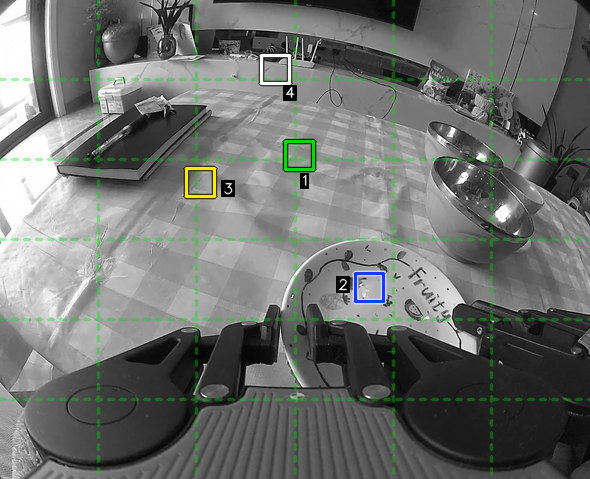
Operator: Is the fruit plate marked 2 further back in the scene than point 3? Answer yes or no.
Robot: no
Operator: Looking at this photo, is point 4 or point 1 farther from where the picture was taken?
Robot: point 4
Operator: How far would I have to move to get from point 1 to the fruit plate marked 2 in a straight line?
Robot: 21 cm
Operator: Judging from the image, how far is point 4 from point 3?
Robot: 134 cm
